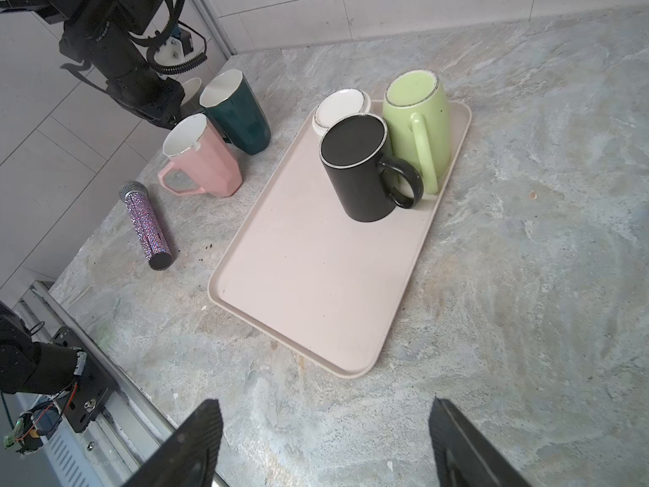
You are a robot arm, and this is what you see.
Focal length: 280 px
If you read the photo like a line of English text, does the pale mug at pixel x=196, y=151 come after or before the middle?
Before.

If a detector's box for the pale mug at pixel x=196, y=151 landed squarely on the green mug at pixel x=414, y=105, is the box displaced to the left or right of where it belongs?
Right.

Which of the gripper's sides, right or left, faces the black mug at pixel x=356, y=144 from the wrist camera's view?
Right.

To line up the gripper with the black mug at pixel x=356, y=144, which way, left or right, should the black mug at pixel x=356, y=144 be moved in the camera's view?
Left.

